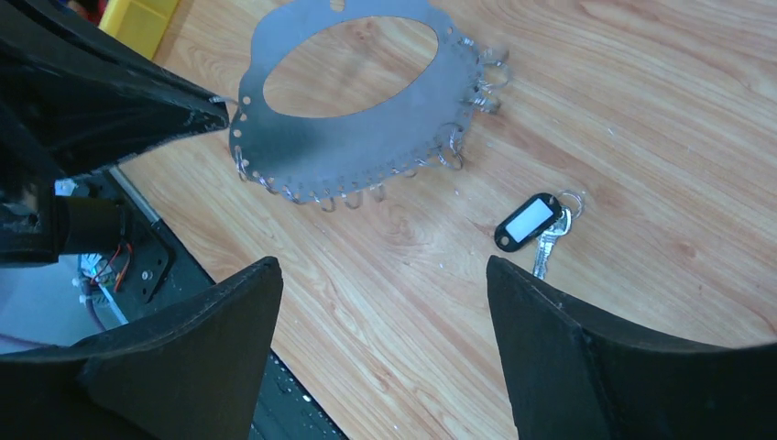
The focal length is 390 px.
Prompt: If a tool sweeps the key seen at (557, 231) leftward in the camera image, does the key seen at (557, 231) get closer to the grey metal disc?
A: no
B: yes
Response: B

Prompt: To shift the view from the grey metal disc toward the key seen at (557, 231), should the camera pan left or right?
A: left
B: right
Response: B

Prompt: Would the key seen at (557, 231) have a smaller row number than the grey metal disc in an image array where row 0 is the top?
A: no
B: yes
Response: A

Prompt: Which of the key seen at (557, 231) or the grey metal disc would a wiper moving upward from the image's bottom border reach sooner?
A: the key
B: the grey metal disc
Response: A

